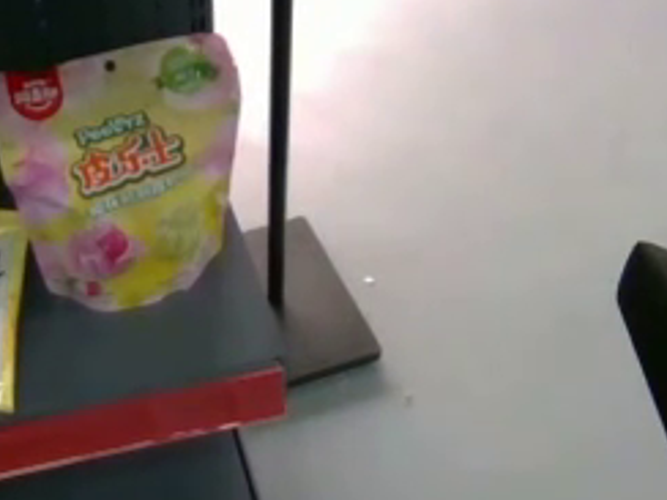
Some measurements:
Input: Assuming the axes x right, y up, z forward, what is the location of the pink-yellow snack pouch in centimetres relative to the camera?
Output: (-6.7, 13.0, 61.6)
